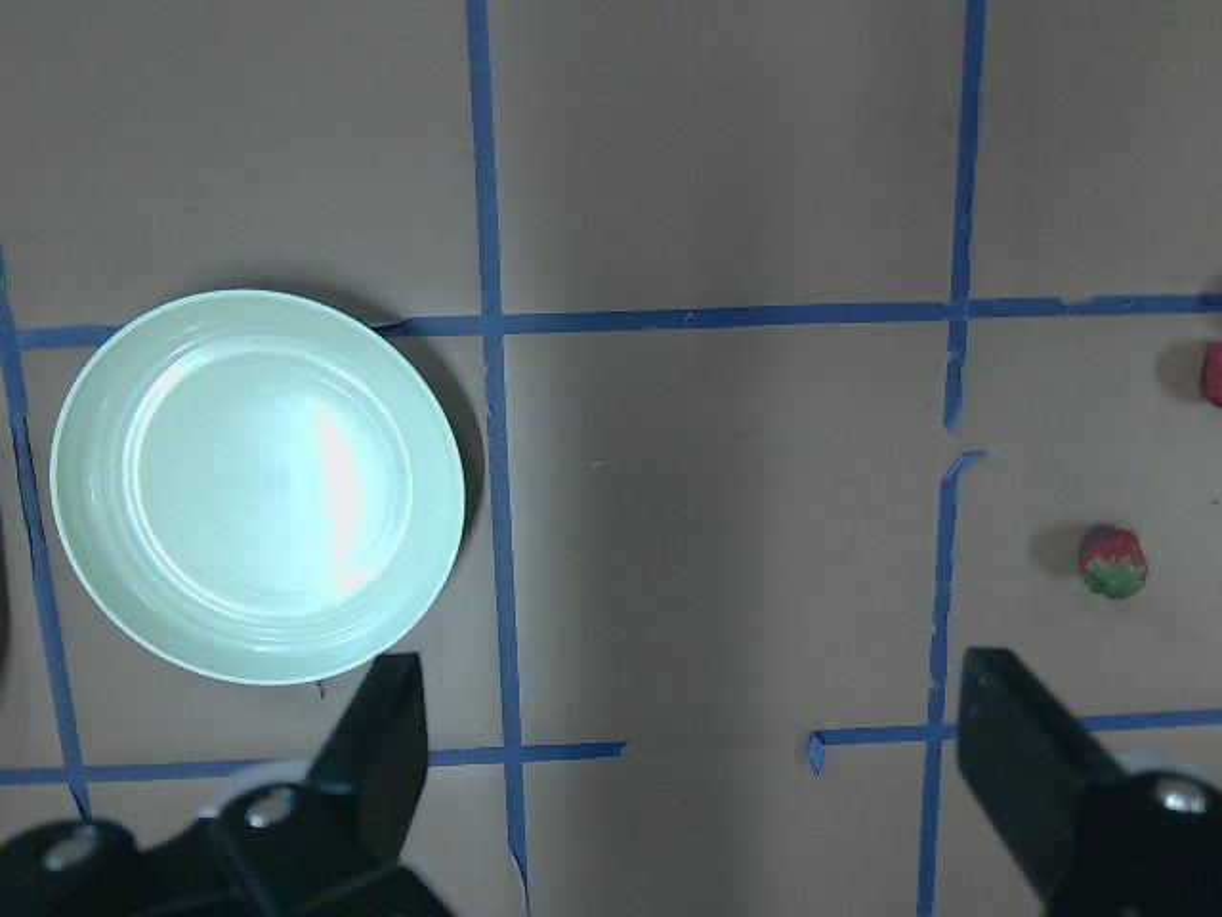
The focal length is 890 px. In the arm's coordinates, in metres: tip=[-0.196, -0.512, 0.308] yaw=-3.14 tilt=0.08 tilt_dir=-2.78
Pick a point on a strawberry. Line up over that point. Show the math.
Strawberry: pixel (1114, 564)
Spot straight below the gripper: (619, 424)
Gap right in the picture ≈ 0.255 m
Gap up in the picture ≈ -0.075 m
Picture right, in the arm's axes = (cos(yaw), sin(yaw)) = (cos(-3.14), sin(-3.14)) = (-1.000, -0.002)
Picture up, in the arm's axes = (-sin(yaw), cos(yaw)) = (0.002, -1.000)
Move = gap right × picture right + gap up × picture up = 0.255 × (-1.000, -0.002) + (-0.075) × (0.002, -1.000) = (-0.255, 0.074) m
Target = tip + move = (-0.196, -0.512) + (-0.255, 0.074) = (-0.451, -0.438) m
Length of the move = √((-0.255)² + 0.074²) = 0.266 m
Lined up to begin with (within 0.02 m)? 0.266 ≥ 0.02, so no
